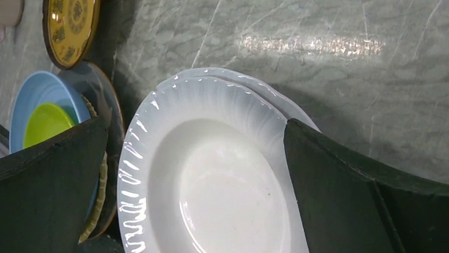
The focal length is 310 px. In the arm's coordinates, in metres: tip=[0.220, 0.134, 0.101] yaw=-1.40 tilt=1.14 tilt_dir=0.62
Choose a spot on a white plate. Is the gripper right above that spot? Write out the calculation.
White plate: pixel (207, 202)
Spot straight below the gripper: (254, 122)
Offset right in the image: about -0.063 m
Offset up in the image: about -0.064 m
Image right, in the arm's axes = (cos(yaw), sin(yaw)) = (cos(-1.40), sin(-1.40)) = (0.170, -0.985)
Image up, in the arm's axes = (-sin(yaw), cos(yaw)) = (0.985, 0.170)
Move = offset right * image right + offset up * image up = -0.063 * (0.170, -0.985) + (-0.064) * (0.985, 0.170) = (-0.074, 0.051) m
Target = tip + move = (0.220, 0.134) + (-0.074, 0.051) = (0.146, 0.185) m
Length of the move = sqrt((-0.074)^2 + 0.051^2) = 0.090 m
Lined up (within 0.02 m)? 0.090 >= 0.02, so no
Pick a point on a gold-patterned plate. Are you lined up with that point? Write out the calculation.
Gold-patterned plate: pixel (70, 8)
Spot straight below the gripper: (254, 122)
Offset right in the image: about -0.285 m
Offset up in the image: about 0.138 m
Image right, in the arm's axes = (cos(yaw), sin(yaw)) = (cos(-1.40), sin(-1.40)) = (0.170, -0.985)
Image up, in the arm's axes = (-sin(yaw), cos(yaw)) = (0.985, 0.170)
Move = offset right * image right + offset up * image up = -0.285 * (0.170, -0.985) + 0.138 * (0.985, 0.170) = (0.087, 0.304) m
Target = tip + move = (0.220, 0.134) + (0.087, 0.304) = (0.307, 0.438) m
Length of the move = sqrt(0.087^2 + 0.304^2) = 0.316 m
Lined up (within 0.02 m)? 0.316 >= 0.02, so no
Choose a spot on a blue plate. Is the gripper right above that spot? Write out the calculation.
Blue plate: pixel (43, 87)
Spot straight below the gripper: (254, 122)
Offset right in the image: about -0.308 m
Offset up in the image: about 0.036 m
Image right, in the arm's axes = (cos(yaw), sin(yaw)) = (cos(-1.40), sin(-1.40)) = (0.170, -0.985)
Image up, in the arm's axes = (-sin(yaw), cos(yaw)) = (0.985, 0.170)
Move = offset right * image right + offset up * image up = -0.308 * (0.170, -0.985) + 0.036 * (0.985, 0.170) = (-0.017, 0.309) m
Target = tip + move = (0.220, 0.134) + (-0.017, 0.309) = (0.203, 0.443) m
Length of the move = sqrt((-0.017)^2 + 0.309^2) = 0.309 m
Lined up (within 0.02 m)? 0.309 >= 0.02, so no
